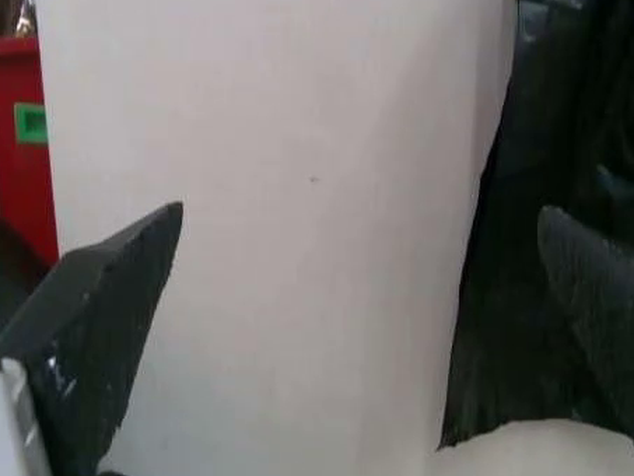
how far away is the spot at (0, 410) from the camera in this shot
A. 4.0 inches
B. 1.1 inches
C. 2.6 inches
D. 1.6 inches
C. 2.6 inches
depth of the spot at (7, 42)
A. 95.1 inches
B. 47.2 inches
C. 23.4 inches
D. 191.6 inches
C. 23.4 inches
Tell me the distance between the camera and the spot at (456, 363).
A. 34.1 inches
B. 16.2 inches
B. 16.2 inches
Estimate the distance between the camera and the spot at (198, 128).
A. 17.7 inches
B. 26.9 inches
A. 17.7 inches
